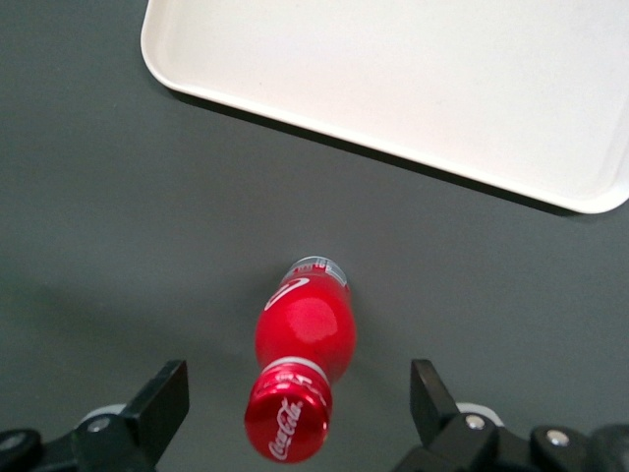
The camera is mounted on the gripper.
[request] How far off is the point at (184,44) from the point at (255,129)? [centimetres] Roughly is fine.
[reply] 8 centimetres
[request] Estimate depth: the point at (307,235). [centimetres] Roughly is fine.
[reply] 30 centimetres
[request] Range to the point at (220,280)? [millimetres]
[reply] 301 millimetres
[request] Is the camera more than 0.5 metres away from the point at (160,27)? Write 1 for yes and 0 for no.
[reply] 0
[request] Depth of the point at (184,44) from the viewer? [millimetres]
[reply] 284 millimetres
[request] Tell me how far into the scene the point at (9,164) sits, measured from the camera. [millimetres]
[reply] 295 millimetres
